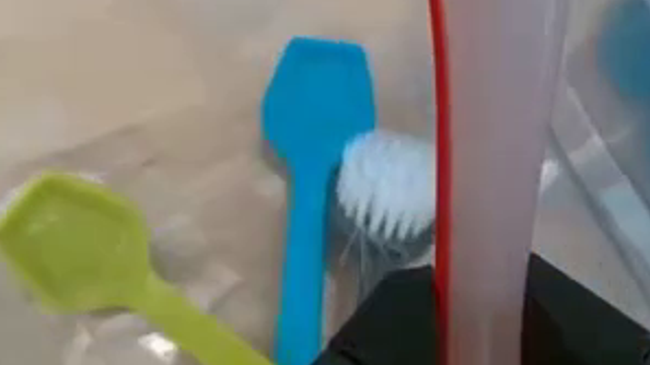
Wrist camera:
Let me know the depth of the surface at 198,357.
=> 0.240 m.
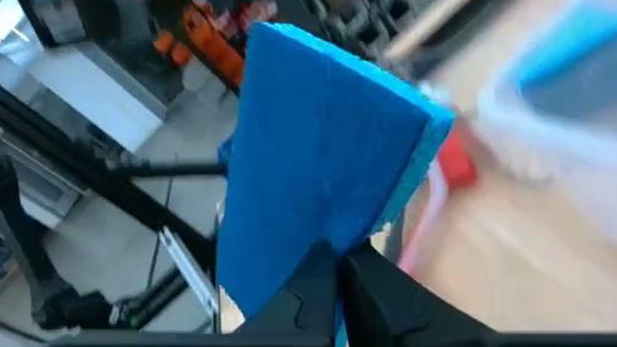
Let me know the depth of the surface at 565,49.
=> 0.384 m.
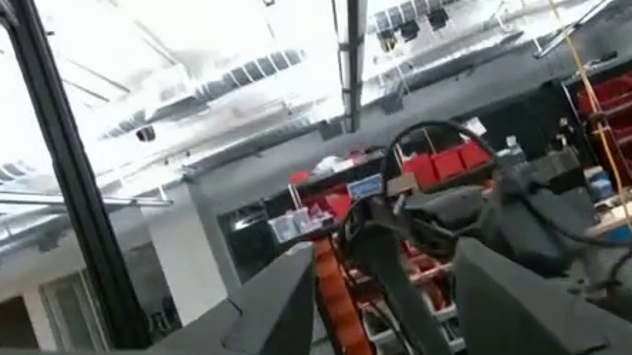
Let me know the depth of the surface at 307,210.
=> 2.807 m.
